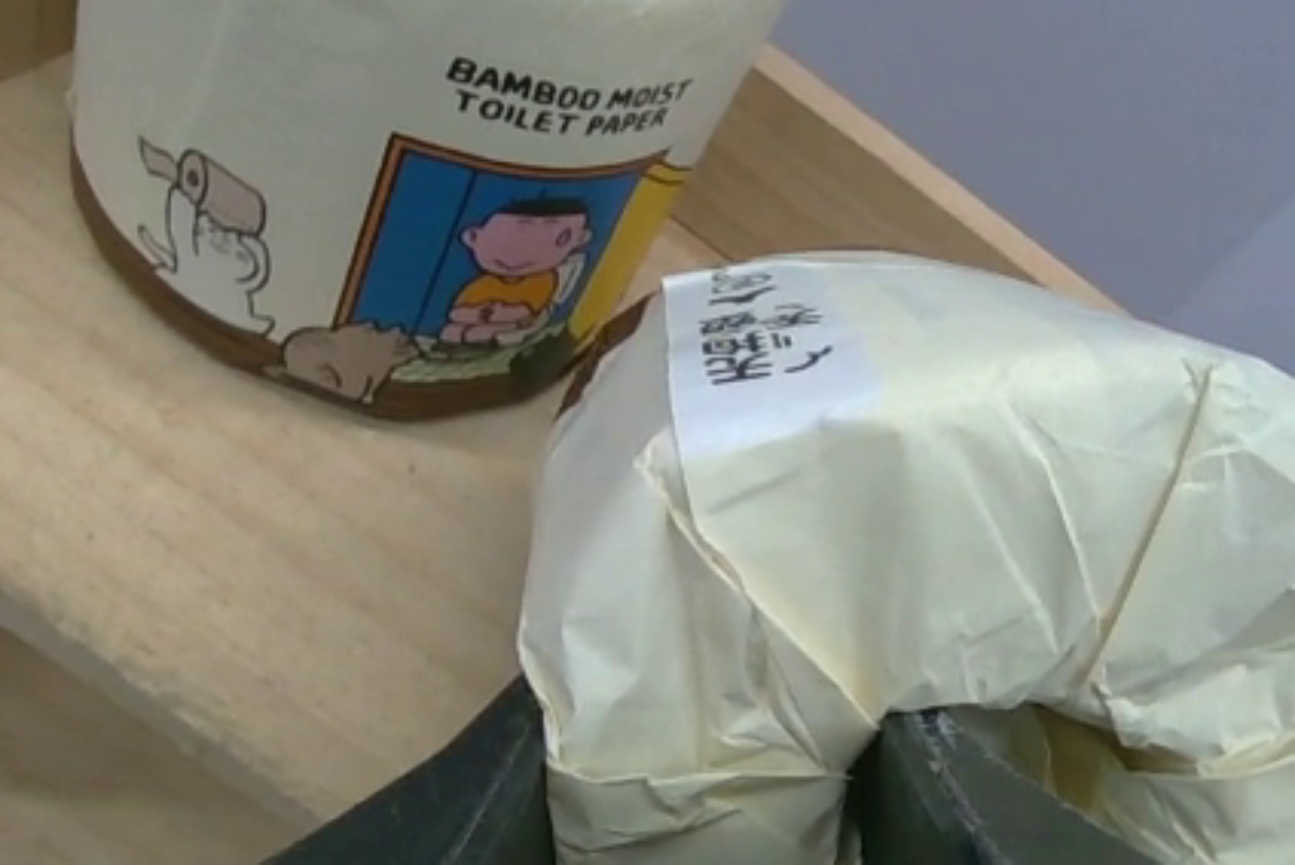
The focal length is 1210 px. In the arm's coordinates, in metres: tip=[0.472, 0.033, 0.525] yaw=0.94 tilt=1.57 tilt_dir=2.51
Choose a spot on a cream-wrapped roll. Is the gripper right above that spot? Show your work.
Cream-wrapped roll: at (419, 29)
Spot straight below the gripper: (721, 667)
Offset right in the picture ≈ -0.056 m
Offset up in the picture ≈ 0.082 m
Picture right, in the arm's axes = (cos(yaw), sin(yaw)) = (cos(0.94), sin(0.94)) = (0.590, 0.808)
Picture up, in the arm's axes = (-sin(yaw), cos(yaw)) = (-0.808, 0.590)
Move = offset right · picture right + offset up · picture up = -0.056 · (0.590, 0.808) + 0.082 · (-0.808, 0.590) = (-0.099, 0.003) m
Target = tip + move = (0.472, 0.033) + (-0.099, 0.003) = (0.373, 0.036) m
Length of the move = √((-0.099)² + 0.003²) = 0.099 m
Lined up (within 0.02 m)? 0.099 ≥ 0.02, so no
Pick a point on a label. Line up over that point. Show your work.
Label: at (765, 359)
Spot straight below the gripper: (721, 667)
Offset right in the picture ≈ -0.010 m (as if seen from straight overhead; perspective puts the point's pixel right of the landing spot)
Offset up in the picture ≈ 0.019 m
Picture right, in the arm's axes = (cos(yaw), sin(yaw)) = (cos(0.94), sin(0.94)) = (0.590, 0.808)
Picture up, in the arm's axes = (-sin(yaw), cos(yaw)) = (-0.808, 0.590)
Move = offset right · picture right + offset up · picture up = -0.010 · (0.590, 0.808) + 0.019 · (-0.808, 0.590) = (-0.021, 0.003) m
Target = tip + move = (0.472, 0.033) + (-0.021, 0.003) = (0.451, 0.036) m
Length of the move = √((-0.021)² + 0.003²) = 0.021 m
Lined up already (within 0.02 m)? 0.021 ≥ 0.02, so no
